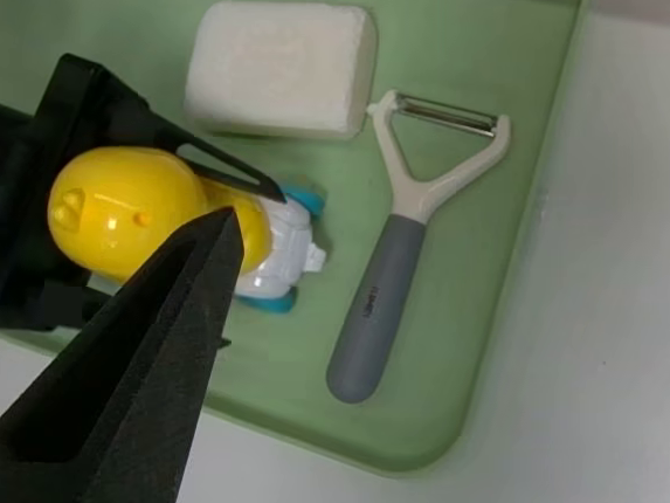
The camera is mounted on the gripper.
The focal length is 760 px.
Not the pixel distance, the real one: how far is the grey-handled peeler at column 398, row 260 from the yellow duck toy at column 117, row 211? -> 117 mm.
Does the yellow duck toy at column 117, row 211 or the white block at column 281, row 69 sit farther from the camera? -> The white block.
How far off is the grey-handled peeler at column 398, row 260 from whoever took this picture? -> 333 mm.
From the camera, how far is the point at column 534, row 135? -> 334 mm.
quick check: the point at column 406, row 390 or the point at column 88, row 1 closer to cam? -> The point at column 406, row 390.
